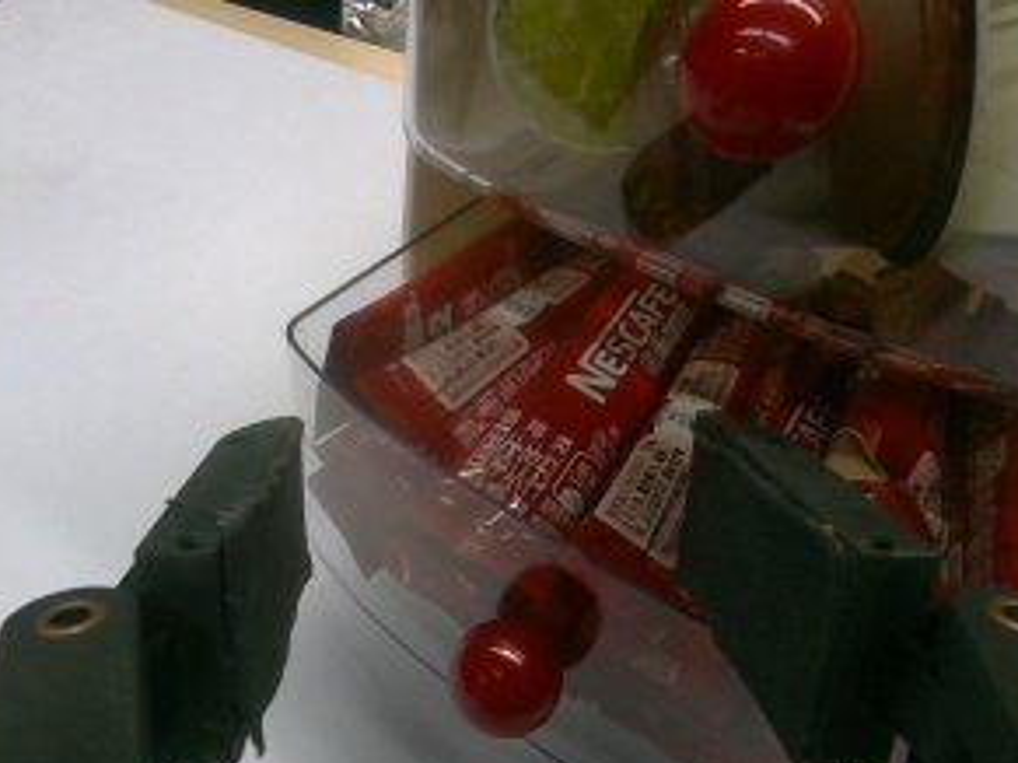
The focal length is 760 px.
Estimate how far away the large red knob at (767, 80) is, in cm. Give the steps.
Actual span ≈ 1.7 cm
Opposite edges: (680, 80), (855, 80)
Span in the image = 855 - 680 = 175 px
Distance from the camera = focal length * actual span / span in the image = 760 * 1.7 / 175 = 7.4 cm
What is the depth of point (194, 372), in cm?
24.3
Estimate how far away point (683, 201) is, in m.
0.104
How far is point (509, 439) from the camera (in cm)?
11.8
